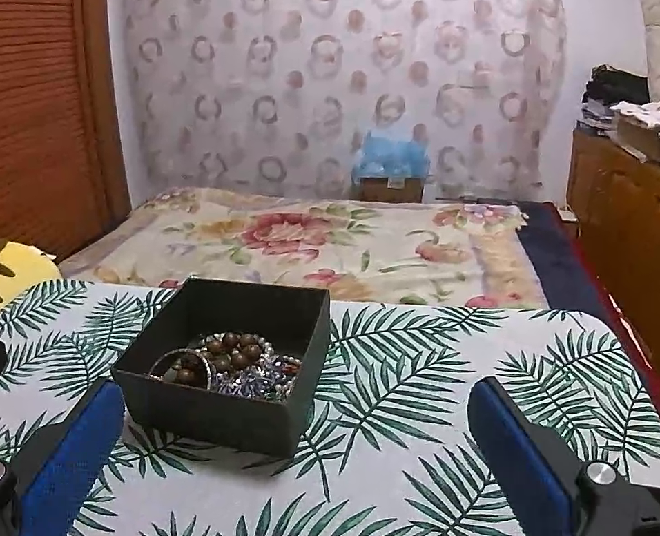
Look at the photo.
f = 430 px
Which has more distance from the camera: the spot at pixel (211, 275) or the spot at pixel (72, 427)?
the spot at pixel (211, 275)
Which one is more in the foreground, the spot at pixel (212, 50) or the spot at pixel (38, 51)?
the spot at pixel (38, 51)
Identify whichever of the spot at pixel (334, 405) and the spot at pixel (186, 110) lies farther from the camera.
the spot at pixel (186, 110)
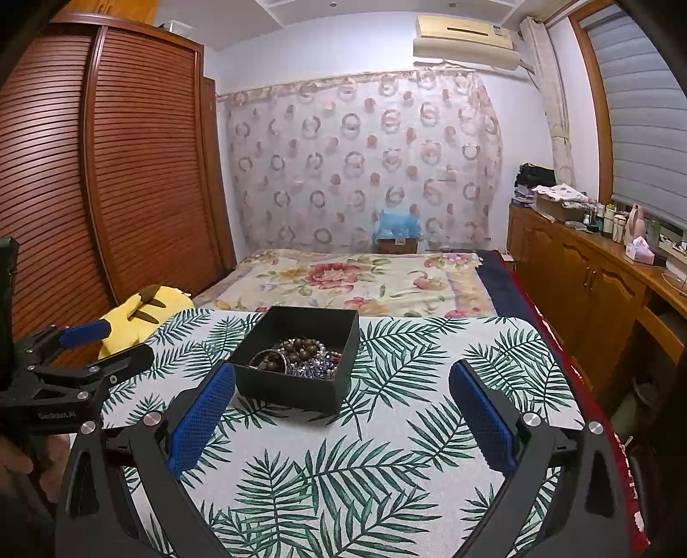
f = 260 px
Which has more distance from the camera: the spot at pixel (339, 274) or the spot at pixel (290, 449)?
the spot at pixel (339, 274)
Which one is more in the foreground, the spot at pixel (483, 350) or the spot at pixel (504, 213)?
the spot at pixel (483, 350)
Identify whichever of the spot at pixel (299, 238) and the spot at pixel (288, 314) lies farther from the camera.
the spot at pixel (299, 238)
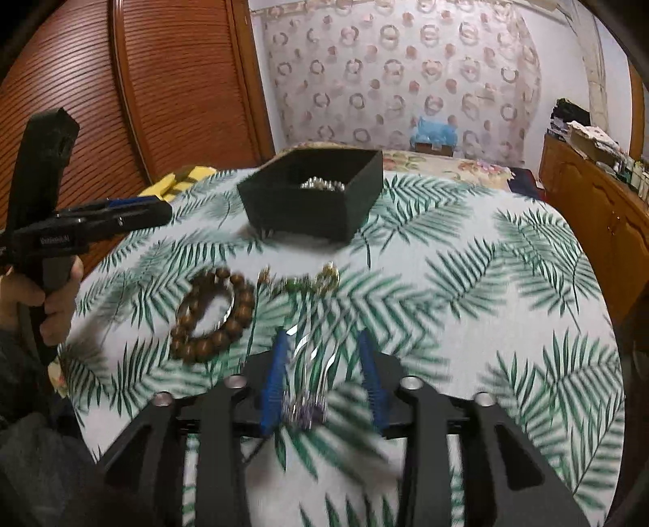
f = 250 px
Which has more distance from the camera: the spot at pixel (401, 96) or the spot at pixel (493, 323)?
the spot at pixel (401, 96)
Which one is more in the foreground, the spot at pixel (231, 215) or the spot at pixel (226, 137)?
the spot at pixel (231, 215)
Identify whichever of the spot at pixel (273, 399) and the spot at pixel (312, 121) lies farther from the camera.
the spot at pixel (312, 121)
